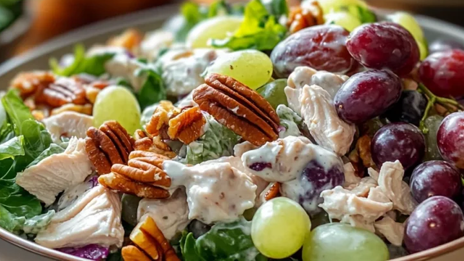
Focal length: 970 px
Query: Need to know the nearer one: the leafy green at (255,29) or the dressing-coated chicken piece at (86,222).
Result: That would be the dressing-coated chicken piece.
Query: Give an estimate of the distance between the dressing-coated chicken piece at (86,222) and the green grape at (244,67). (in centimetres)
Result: Straight line: 8.8cm.
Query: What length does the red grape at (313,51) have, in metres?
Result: Roughly 0.030m at its longest.
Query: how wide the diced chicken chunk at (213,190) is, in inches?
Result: I'd say 0.9in.
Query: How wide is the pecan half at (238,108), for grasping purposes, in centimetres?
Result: I'd put it at 1.7cm.
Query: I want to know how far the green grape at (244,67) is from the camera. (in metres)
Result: Roughly 0.384m.
